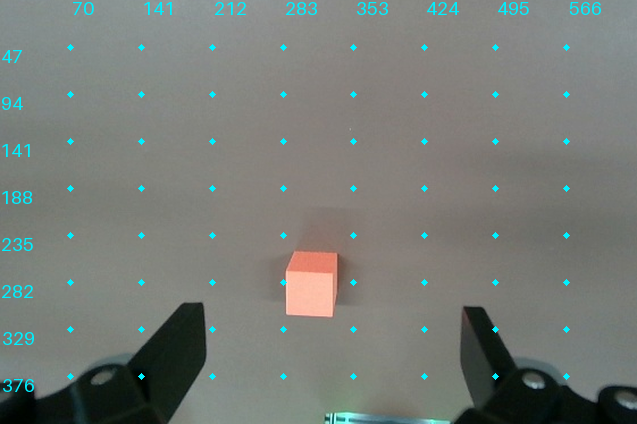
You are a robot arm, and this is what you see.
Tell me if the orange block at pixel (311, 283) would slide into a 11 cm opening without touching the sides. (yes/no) Yes
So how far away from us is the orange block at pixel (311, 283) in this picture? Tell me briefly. Approximately 56 cm.
